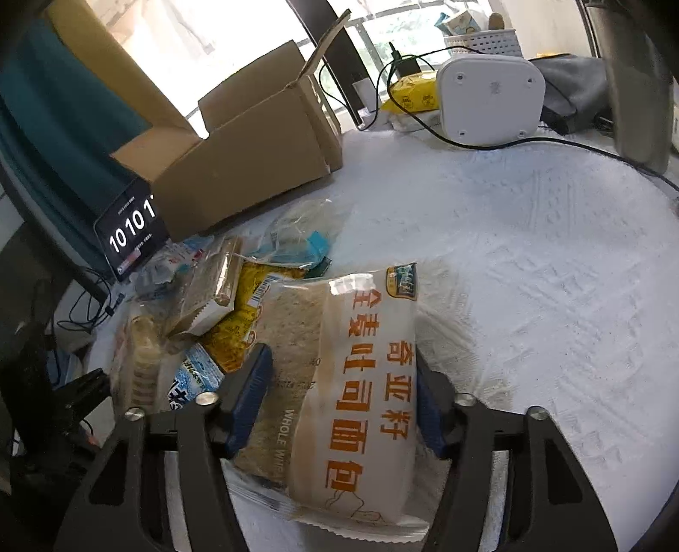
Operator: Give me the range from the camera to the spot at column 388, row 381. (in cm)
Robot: Approx. 9.5 centimetres.
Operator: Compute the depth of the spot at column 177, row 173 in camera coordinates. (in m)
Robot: Approx. 0.297 metres.
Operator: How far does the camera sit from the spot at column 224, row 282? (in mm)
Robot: Approx. 197 millimetres.
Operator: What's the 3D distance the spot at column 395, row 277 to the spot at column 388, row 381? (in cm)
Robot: Approx. 4.9 centimetres.
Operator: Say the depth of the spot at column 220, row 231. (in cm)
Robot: Approx. 37.5 centimetres.
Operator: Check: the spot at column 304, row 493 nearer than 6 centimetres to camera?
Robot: No.
